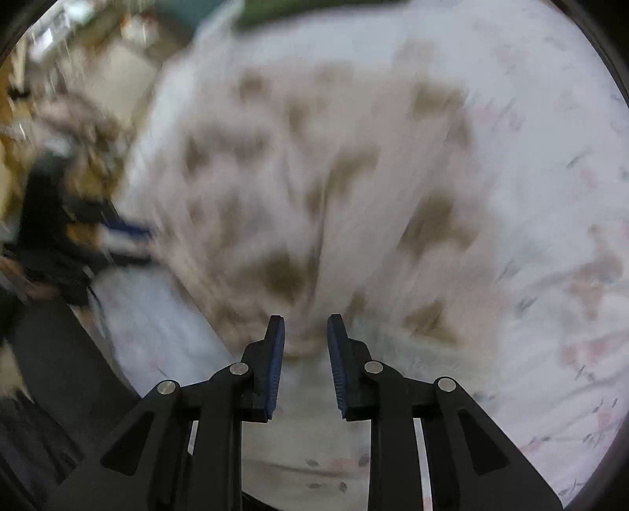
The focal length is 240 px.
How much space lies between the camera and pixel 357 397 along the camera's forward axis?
0.068 meters

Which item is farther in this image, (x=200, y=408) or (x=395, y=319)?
(x=395, y=319)

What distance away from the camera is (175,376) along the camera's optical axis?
0.677 feet

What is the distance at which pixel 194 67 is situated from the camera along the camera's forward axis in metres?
0.318

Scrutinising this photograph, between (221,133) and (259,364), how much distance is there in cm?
24.5

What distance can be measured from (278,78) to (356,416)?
312 millimetres

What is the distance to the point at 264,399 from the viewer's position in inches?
2.68

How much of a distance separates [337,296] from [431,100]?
183 mm

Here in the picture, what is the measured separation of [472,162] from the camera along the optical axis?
0.134m

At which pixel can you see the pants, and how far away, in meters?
(314,196), 0.175 meters

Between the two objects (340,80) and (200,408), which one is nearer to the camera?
(200,408)

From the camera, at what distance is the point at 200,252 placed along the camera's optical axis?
0.665 ft

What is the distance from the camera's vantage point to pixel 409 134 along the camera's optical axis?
0.156 metres

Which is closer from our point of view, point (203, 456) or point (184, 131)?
point (203, 456)

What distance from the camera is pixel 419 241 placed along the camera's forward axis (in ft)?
0.472

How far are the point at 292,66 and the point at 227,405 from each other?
1.052 feet

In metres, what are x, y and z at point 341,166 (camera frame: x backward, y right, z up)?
(-0.172, 0.028, 0.072)

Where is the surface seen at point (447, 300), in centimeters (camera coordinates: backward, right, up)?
(-13.1, 8.9, -2.4)
